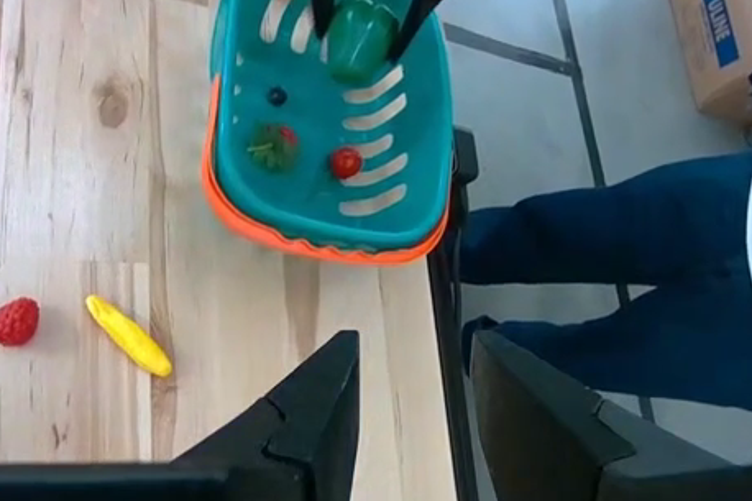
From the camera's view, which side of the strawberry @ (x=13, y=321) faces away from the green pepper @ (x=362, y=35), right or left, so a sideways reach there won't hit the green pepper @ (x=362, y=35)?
left
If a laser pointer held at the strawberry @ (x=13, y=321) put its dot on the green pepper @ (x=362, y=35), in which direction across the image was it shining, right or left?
right
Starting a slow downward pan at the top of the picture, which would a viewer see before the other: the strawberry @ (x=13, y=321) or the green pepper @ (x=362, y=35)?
the green pepper
